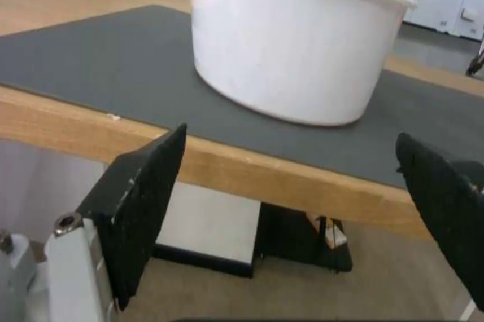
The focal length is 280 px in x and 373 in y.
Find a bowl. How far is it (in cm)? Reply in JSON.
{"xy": [292, 39], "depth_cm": 20.9}
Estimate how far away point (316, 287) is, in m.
1.180
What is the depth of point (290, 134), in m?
0.230
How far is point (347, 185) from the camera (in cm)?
19.1
